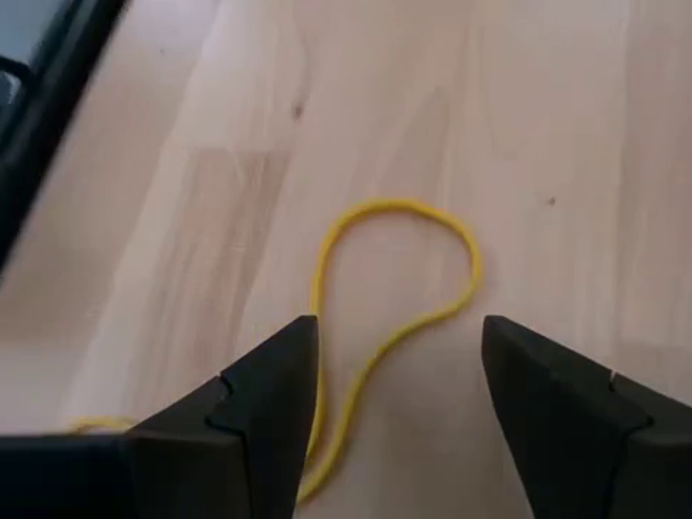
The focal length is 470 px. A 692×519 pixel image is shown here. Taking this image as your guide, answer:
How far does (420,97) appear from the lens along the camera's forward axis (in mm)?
145

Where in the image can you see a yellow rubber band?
(395, 274)

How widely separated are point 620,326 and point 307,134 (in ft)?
0.343

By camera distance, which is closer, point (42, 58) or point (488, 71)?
point (488, 71)

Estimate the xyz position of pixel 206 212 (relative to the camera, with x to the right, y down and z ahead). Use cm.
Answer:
(-4.4, -1.5, 15.0)

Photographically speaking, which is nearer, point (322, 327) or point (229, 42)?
point (322, 327)

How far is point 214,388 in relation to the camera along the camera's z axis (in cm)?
7.0

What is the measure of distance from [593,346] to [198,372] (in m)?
0.103

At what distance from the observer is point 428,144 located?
138mm

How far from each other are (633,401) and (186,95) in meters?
0.165

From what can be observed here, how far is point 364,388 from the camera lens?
0.119 meters

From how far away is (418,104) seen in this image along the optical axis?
0.144 meters

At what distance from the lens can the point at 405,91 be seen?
14.7 cm

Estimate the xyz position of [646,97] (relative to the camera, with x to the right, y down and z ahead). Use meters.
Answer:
(0.084, -0.045, 0.126)

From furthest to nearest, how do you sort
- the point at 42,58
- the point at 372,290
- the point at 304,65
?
the point at 42,58, the point at 304,65, the point at 372,290

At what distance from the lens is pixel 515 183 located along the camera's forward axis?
127 millimetres

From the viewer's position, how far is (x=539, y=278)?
0.117 meters
